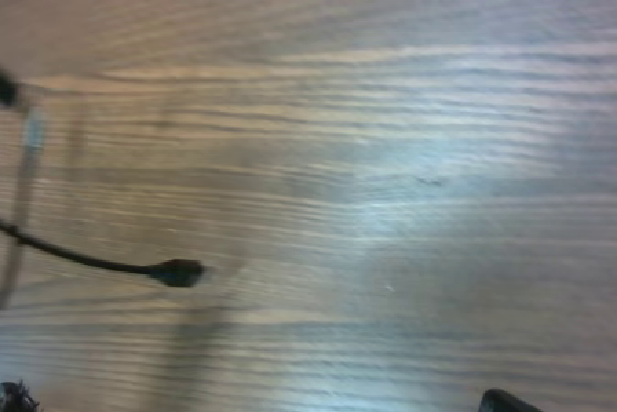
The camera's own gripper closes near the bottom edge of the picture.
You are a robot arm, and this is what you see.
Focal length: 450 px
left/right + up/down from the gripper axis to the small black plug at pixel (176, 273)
Left 63 mm / down 85 mm.

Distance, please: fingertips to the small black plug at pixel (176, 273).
Around 244 mm.

